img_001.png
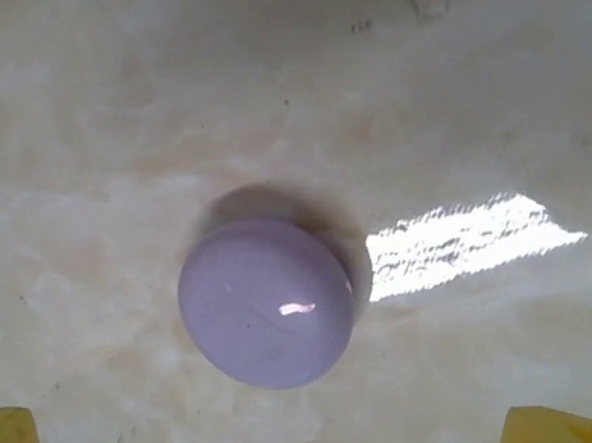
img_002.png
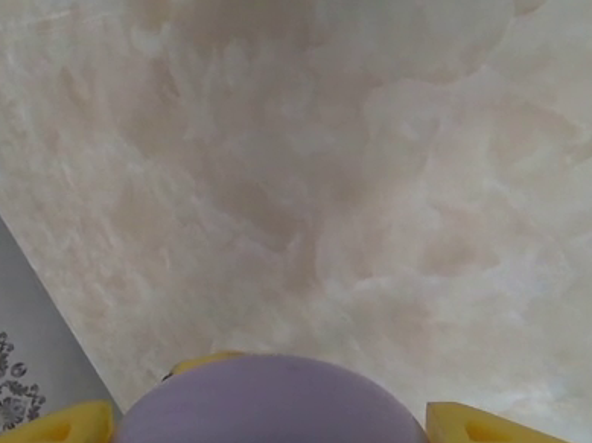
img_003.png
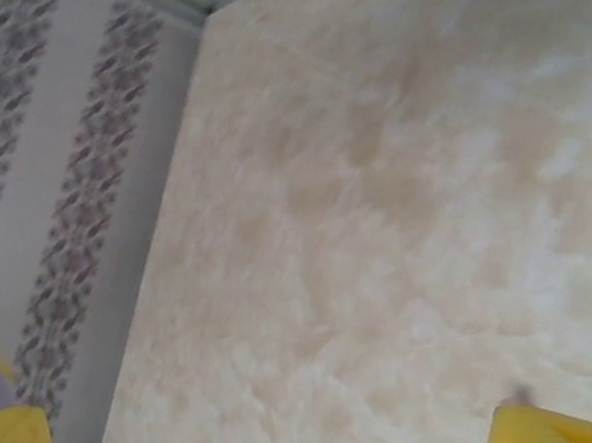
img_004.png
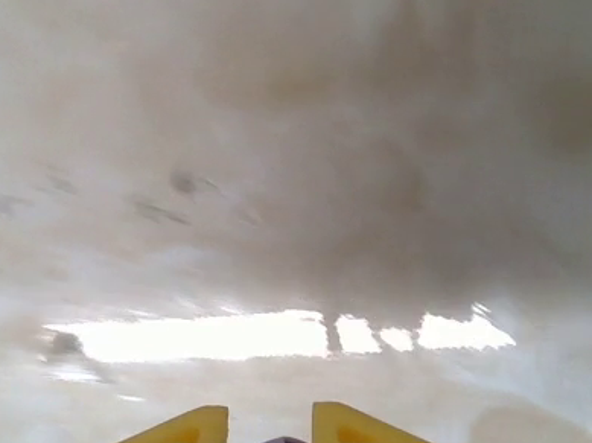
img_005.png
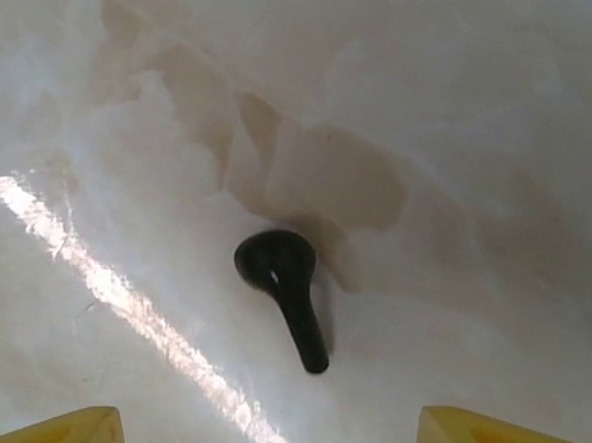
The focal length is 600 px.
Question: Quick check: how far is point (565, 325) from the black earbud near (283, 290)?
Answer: Approx. 2.3 in.

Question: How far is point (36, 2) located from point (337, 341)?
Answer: Approx. 3.9 in.

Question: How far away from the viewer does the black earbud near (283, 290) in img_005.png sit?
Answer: Approx. 4.7 in.

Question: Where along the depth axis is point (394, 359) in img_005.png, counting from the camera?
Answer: Approx. 5.1 in.

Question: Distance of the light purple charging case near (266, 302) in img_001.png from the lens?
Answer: Approx. 6.1 in.

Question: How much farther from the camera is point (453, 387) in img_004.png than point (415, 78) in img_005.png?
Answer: 0.8 in.

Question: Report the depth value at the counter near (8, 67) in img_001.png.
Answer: Approx. 7.0 in.

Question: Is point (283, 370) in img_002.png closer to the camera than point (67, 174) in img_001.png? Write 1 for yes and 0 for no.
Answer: 1

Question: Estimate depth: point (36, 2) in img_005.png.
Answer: Approx. 5.0 in.

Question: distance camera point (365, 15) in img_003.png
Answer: Approx. 18.8 in.

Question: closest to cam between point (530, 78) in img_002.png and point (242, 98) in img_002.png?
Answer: Point (530, 78) in img_002.png.

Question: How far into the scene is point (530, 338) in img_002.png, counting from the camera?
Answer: Approx. 8.6 in.

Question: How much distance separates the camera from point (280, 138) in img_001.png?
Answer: Approx. 6.1 in.

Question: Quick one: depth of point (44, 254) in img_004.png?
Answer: Approx. 5.6 in.

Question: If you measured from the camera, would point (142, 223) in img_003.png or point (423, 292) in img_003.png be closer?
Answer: Point (423, 292) in img_003.png.

